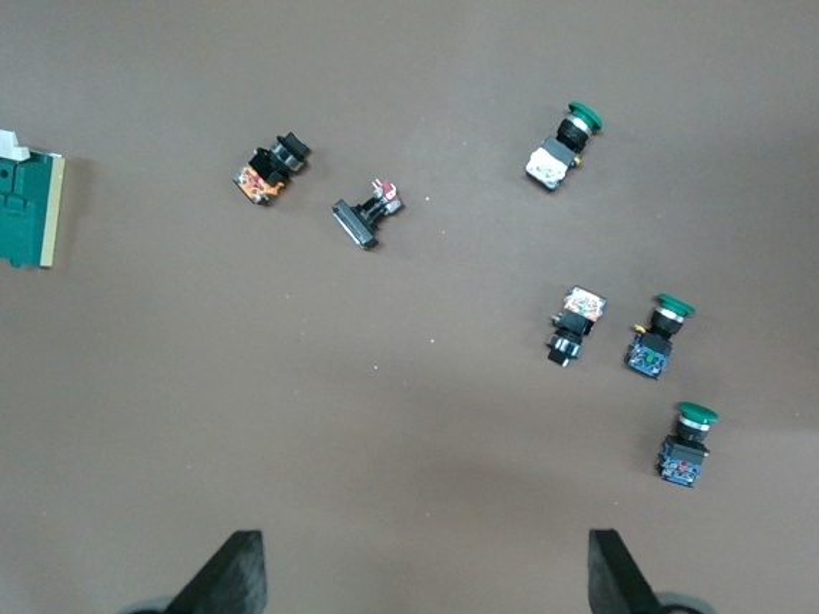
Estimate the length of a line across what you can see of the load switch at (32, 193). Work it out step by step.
True size ~ 12.4 cm
Endpoints: (32, 149), (32, 267)
Size in pixels = 267 - 149 = 118 px
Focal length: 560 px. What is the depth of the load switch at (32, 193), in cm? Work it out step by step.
Depth = focal length * true size / size in pixels = 560 * 12.4 / 118 = 58.8 cm
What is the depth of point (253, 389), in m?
0.614
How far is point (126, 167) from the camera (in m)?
0.599
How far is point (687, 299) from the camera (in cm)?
55.4
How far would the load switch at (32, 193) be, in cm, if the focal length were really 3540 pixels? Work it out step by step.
Depth = focal length * true size / size in pixels = 3540 * 12.4 / 118 = 372.0 cm
